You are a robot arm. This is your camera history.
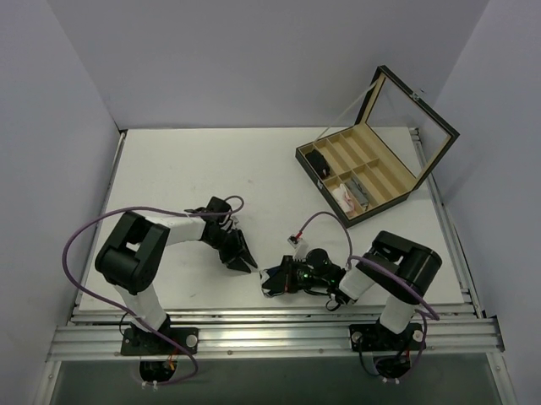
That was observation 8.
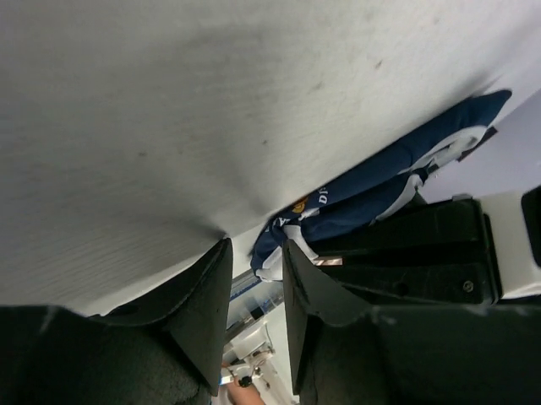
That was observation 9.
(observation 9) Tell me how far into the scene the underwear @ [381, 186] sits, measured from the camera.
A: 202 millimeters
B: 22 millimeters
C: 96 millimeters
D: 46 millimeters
A
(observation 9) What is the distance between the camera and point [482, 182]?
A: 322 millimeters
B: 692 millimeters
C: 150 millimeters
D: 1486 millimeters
B
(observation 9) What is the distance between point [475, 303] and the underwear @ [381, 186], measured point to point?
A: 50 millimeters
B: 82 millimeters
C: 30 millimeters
B
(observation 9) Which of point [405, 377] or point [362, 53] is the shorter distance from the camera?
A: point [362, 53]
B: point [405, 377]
B
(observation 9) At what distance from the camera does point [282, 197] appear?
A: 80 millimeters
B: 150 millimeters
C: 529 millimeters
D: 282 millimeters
B
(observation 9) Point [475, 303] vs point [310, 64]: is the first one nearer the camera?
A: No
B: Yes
A
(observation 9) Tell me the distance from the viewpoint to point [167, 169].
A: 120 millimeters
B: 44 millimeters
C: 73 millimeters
C
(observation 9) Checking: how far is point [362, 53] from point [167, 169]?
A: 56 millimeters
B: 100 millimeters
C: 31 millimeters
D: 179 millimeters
A
